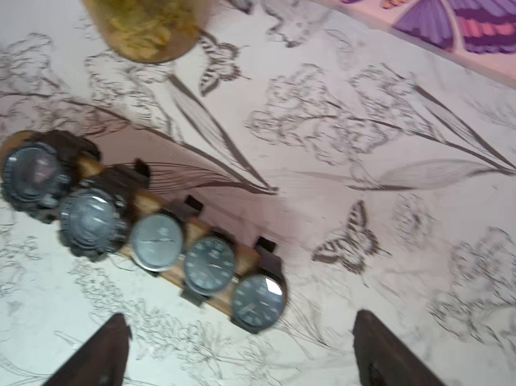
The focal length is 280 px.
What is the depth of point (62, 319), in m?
0.265
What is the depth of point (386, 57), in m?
0.397
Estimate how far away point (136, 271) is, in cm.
28.4
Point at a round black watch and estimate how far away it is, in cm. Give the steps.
Location: (39, 173)
Edge pixels: (15, 146), (70, 189)
Apparent size = sqrt((70 - 15)**2 + (189 - 146)**2) = 70 px
Actual size ~ 4.9 cm
Depth = focal length * actual size / apparent size = 280 * 4.9 / 70 = 19.6 cm
